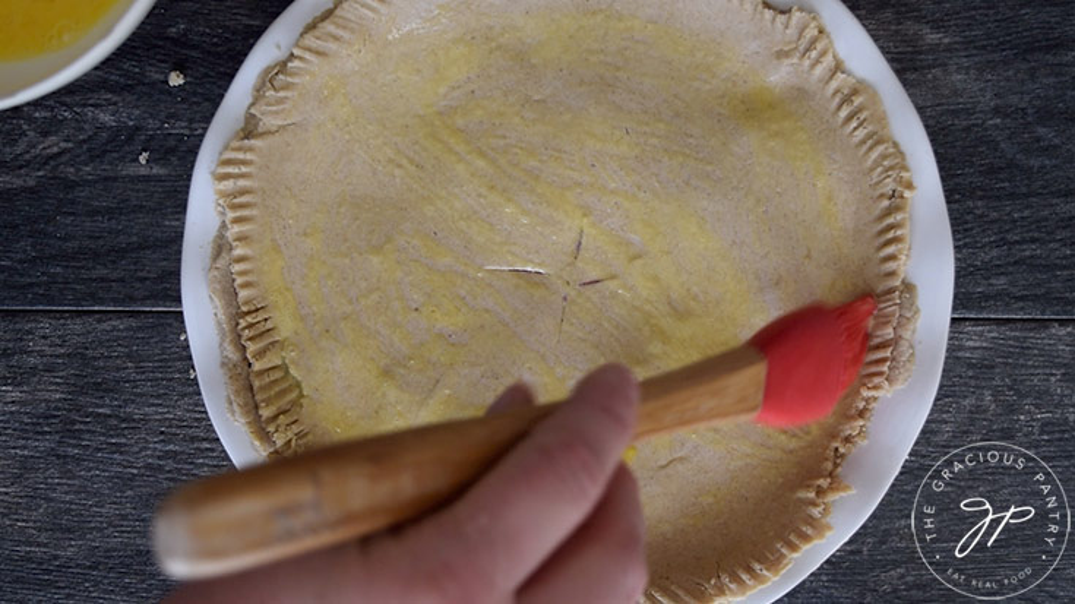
1. What's nearer the camera in this picture, the pastry brush located at (470, 448) or the red silicone brush head located at (812, 360)? Reply in plain English.
The pastry brush sits closer.
2. What's nearer the camera in this picture, point (275, 511) or point (705, 113)? Reply in plain English.
Point (275, 511) sits closer.
3. the camera and point (724, 157) more than 230 millimetres apart?
yes
4. Find the depth of point (680, 452). Reply in plain English.
Approximately 531 millimetres.
5. Distance between the red silicone brush head located at (812, 360) and the pastry brush located at (470, 448) please
Reply in plain English.
They're about 135 millimetres apart.
